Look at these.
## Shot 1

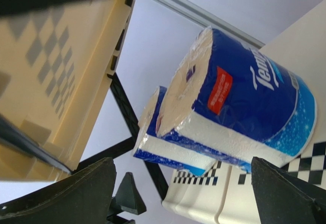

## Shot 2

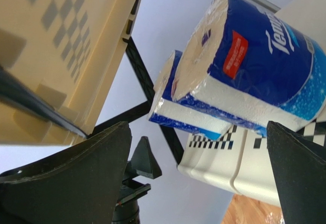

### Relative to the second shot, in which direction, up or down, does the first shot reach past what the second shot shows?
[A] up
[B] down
[A]

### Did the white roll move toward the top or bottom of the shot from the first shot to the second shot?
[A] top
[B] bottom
[A]

